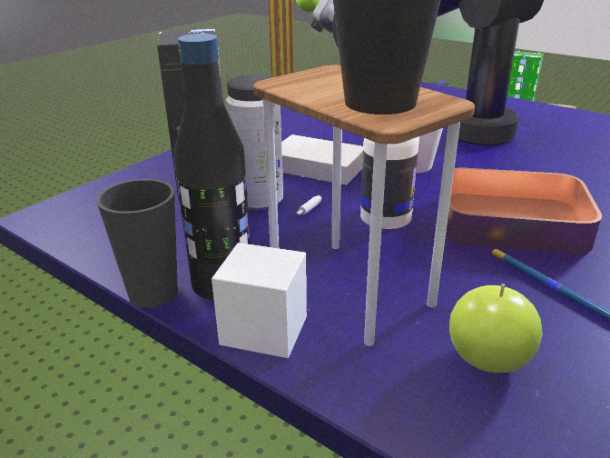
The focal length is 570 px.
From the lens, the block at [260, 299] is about 0.440 meters away.
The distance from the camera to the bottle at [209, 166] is 0.464 meters.
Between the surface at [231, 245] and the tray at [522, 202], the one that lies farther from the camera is the tray at [522, 202].
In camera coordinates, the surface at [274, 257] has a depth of 0.468 meters.
